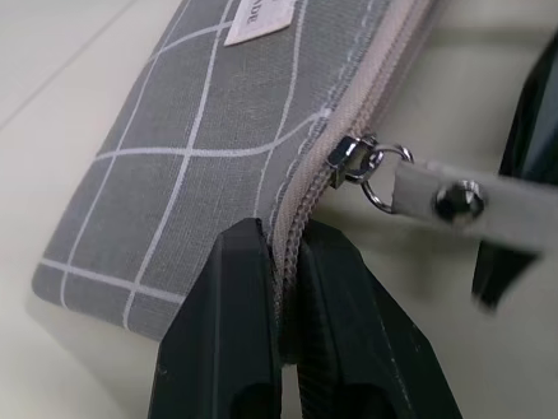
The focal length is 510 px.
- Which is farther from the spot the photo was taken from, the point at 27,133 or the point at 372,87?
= point at 27,133
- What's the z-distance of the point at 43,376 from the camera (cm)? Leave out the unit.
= 13.7
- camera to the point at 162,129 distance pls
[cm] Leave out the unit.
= 13.9
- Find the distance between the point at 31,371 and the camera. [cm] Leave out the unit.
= 14.0
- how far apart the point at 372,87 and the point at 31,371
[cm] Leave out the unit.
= 12.1
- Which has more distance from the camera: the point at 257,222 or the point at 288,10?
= point at 288,10
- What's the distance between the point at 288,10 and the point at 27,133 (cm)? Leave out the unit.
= 17.2
